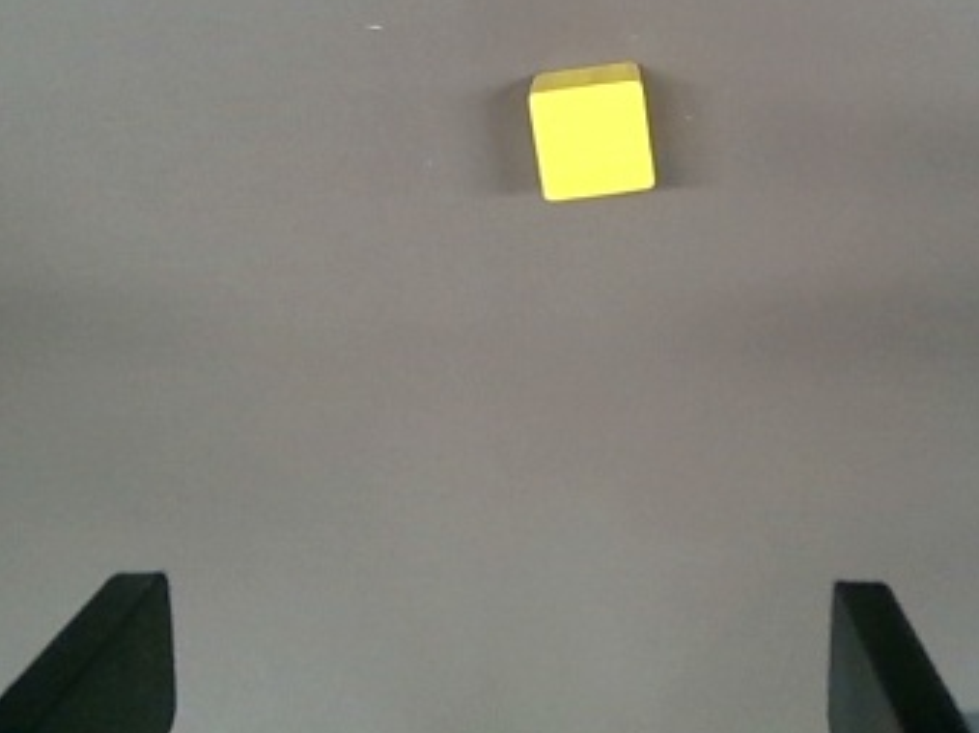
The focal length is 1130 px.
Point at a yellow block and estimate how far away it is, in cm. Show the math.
Location: (589, 117)
Opposite edges: (582, 71), (600, 194)
Size in pixels = √((600 - 582)² + (194 - 71)²) = 124 px
Actual size ≈ 5.5 cm
Distance = focal length · actual size / size in pixels = 1130 · 5.5 / 124 = 50.1 cm
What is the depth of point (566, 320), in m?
0.56
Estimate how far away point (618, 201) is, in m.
0.55
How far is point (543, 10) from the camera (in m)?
0.52
